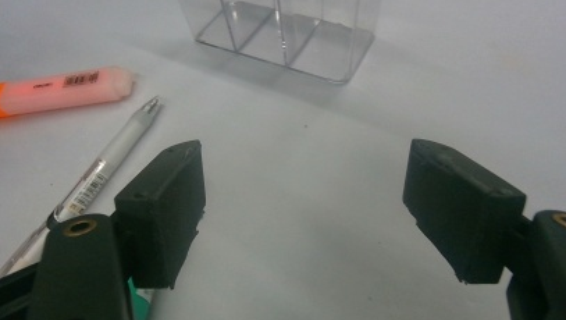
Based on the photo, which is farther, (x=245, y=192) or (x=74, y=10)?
(x=74, y=10)

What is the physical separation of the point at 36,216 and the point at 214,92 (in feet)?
0.404

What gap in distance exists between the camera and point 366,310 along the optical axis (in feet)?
0.410

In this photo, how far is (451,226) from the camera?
8.0cm

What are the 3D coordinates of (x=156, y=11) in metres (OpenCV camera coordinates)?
(-0.110, -0.129, 0.262)

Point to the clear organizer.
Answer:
(281,31)

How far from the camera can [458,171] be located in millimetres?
77

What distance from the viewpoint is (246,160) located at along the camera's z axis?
0.171m

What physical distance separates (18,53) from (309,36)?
24.1cm

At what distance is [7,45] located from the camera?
255 mm

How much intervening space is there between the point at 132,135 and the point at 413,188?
0.527 ft

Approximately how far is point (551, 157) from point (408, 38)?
0.115 m

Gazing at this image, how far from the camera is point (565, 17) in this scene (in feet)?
0.690

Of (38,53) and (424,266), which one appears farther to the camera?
(38,53)

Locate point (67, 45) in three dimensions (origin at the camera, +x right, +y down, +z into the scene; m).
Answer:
(-0.177, -0.095, 0.247)

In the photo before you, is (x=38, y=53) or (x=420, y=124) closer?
(x=420, y=124)

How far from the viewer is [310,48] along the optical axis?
20.0 centimetres

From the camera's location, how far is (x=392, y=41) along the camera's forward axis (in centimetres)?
21.4
